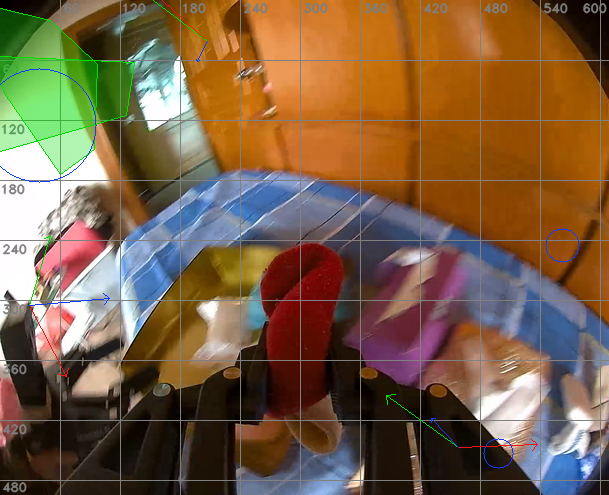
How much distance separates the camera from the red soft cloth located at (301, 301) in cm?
10.1 cm

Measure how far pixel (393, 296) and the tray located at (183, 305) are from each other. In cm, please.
34.5 cm

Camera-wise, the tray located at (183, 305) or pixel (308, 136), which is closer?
the tray located at (183, 305)

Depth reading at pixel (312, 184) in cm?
57.3 cm

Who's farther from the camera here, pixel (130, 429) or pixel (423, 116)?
pixel (423, 116)

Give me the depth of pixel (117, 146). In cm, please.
208.0 cm

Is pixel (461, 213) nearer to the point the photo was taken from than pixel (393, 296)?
no

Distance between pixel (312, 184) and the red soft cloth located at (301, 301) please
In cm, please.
52.3 cm

